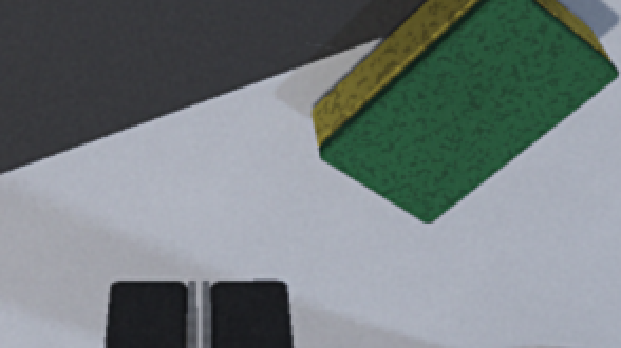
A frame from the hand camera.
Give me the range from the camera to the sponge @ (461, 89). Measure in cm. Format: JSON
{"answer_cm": 32.3}
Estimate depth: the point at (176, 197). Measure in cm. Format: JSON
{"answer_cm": 38.2}
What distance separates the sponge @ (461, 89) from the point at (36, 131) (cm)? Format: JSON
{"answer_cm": 15.8}
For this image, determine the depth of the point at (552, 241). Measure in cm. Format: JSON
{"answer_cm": 42.4}
